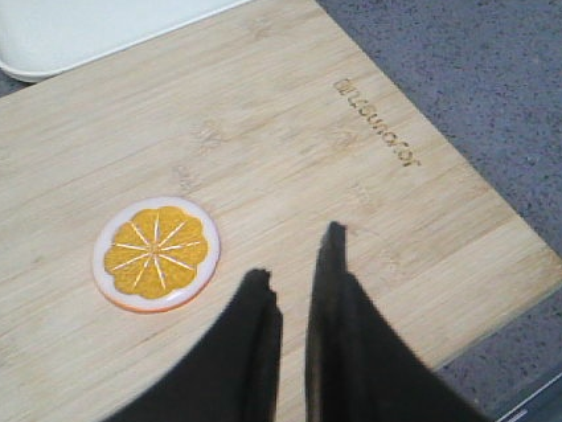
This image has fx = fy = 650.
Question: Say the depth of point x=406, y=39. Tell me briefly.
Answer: Depth: 15.6 inches.

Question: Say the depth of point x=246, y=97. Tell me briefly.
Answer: Depth: 14.1 inches.

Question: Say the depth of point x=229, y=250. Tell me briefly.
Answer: Depth: 12.1 inches.

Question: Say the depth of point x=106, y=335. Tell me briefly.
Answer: Depth: 11.3 inches.

